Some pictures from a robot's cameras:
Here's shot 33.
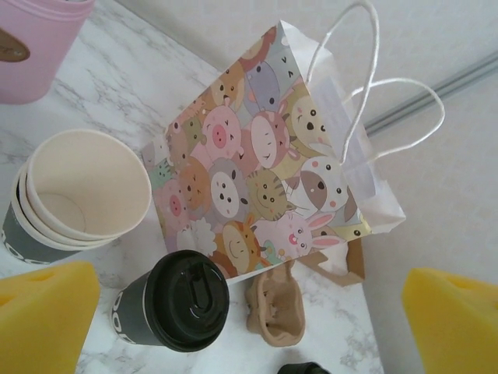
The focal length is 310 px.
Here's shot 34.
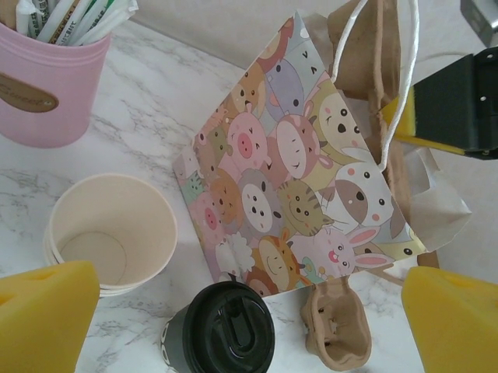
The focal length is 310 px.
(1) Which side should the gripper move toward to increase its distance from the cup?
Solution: right
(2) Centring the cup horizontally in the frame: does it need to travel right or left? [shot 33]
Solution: right
